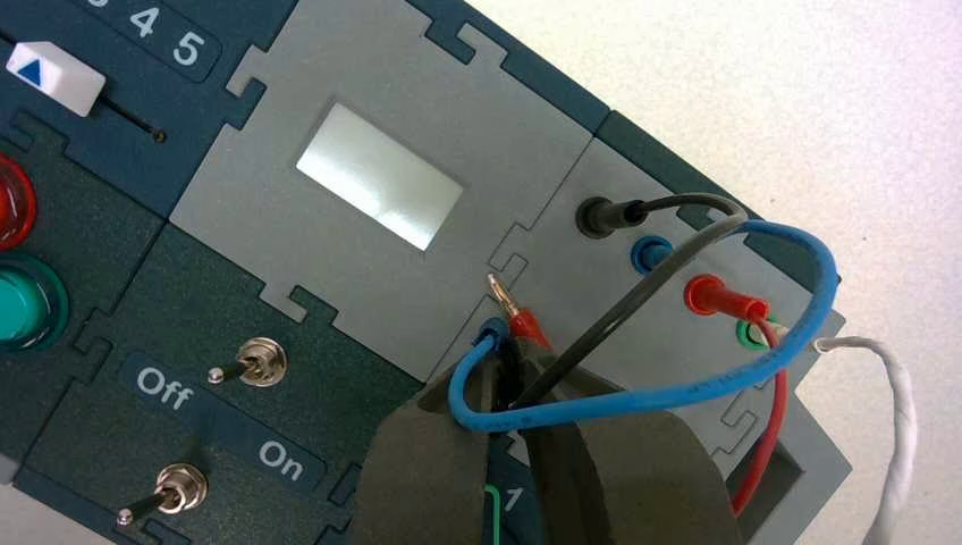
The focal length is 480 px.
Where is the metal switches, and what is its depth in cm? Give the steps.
Location: (263, 362)
Endpoints: (247, 384), (250, 339)
Size in the image = sqrt((250 - 247)**2 + (384 - 339)**2) = 45 px
True size ~ 1.5 cm
Distance = focal length * true size / size in the image = 480 * 1.5 / 45 = 16.0 cm
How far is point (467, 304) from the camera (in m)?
0.161
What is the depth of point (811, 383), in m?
0.260
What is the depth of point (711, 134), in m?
0.242
